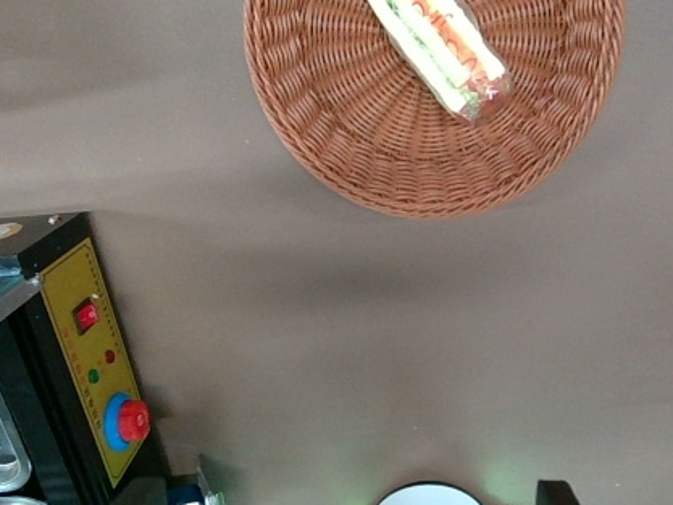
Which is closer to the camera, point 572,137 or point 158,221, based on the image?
point 572,137

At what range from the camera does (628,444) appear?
667mm

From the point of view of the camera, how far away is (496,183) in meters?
0.53

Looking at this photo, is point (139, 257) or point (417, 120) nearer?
point (417, 120)

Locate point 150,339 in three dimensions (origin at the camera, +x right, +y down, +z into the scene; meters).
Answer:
(-0.197, 0.094, 0.691)

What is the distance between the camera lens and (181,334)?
0.68 m

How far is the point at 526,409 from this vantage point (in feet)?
2.19

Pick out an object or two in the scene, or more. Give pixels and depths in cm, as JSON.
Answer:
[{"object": "black control box", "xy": [94, 362], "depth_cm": 62.1}]

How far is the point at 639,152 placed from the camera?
54.9 centimetres

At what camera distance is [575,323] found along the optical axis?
0.62m

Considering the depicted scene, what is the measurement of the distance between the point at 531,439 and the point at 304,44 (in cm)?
47.9

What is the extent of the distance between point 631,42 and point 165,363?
561 mm

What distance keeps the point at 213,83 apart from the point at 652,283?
45.9cm

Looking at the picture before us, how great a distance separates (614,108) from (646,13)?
0.08 meters

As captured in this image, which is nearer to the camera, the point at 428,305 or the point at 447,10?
the point at 447,10

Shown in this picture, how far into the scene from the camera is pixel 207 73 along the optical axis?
57.6 cm

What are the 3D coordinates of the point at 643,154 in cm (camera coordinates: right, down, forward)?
(28.0, -9.0, 55.0)

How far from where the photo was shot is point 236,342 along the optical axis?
26.72 inches
